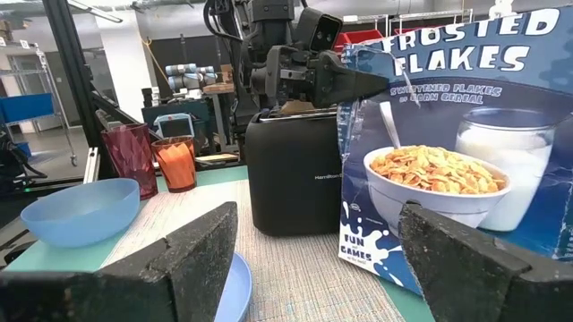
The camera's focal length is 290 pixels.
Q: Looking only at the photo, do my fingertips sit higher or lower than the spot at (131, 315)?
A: higher
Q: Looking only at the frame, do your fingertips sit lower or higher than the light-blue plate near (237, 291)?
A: higher
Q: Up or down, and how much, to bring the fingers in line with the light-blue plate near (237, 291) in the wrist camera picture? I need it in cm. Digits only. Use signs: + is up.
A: -19.2
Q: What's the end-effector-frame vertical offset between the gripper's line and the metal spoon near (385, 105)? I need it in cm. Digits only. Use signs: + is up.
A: 0.5
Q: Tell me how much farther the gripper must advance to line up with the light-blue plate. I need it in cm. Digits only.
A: 15.5
